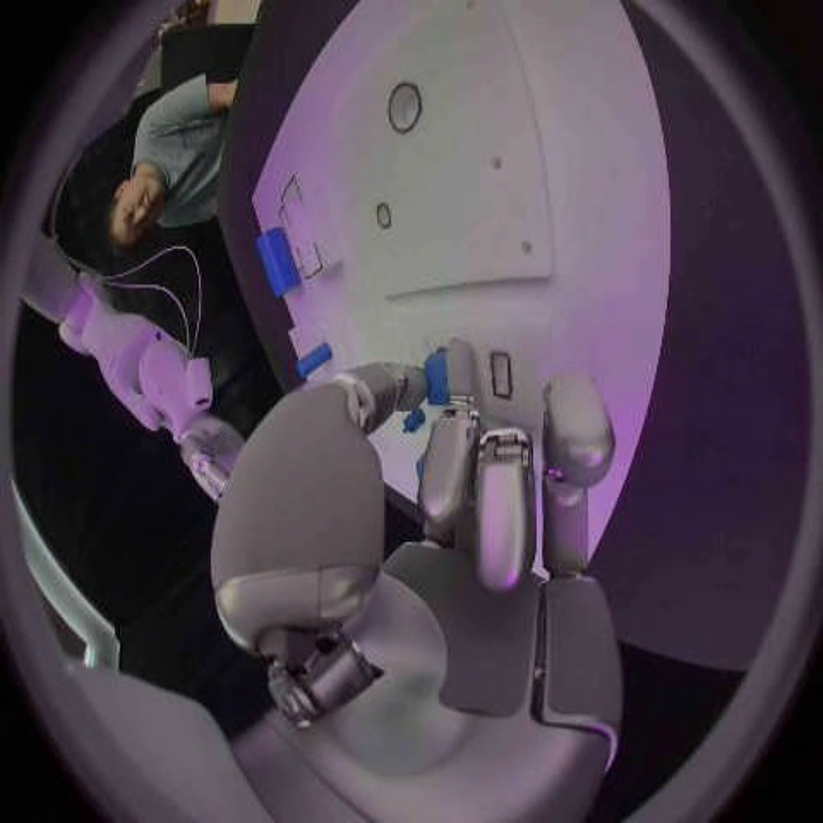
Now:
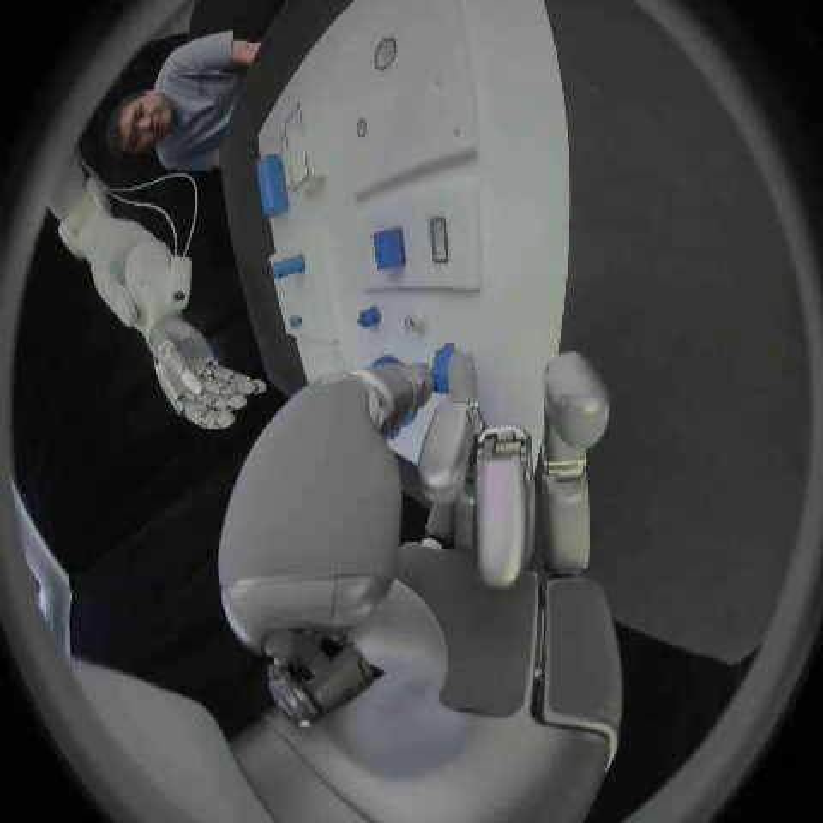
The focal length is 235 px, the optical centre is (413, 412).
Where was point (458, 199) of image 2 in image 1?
[526, 331]
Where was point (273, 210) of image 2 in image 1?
[285, 290]
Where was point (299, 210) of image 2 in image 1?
[315, 292]
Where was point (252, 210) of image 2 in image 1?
[261, 276]
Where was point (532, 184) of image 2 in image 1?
[619, 325]
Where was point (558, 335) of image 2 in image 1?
[624, 472]
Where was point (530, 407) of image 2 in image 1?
[590, 519]
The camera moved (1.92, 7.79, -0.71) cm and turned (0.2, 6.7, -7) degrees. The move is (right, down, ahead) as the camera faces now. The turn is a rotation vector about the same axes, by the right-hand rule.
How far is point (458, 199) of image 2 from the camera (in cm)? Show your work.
Match in image 1: (526, 331)
Lens distortion: too large to triangulate
Estimated depth ≈ 11.8 cm
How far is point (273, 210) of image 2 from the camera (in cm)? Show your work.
Match in image 1: (285, 290)
Lens distortion: too large to triangulate
Estimated depth ≈ 21.6 cm
